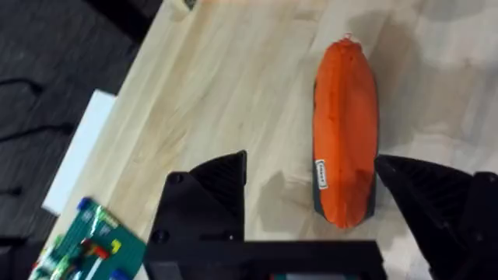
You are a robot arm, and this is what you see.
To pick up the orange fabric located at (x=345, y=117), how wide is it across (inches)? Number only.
3.1
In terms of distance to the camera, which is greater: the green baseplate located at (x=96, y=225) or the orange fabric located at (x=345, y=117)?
green baseplate
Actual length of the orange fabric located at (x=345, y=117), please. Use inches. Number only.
9.1
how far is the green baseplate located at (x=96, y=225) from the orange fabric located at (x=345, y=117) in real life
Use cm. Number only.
44.2
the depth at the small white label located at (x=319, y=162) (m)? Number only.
0.348
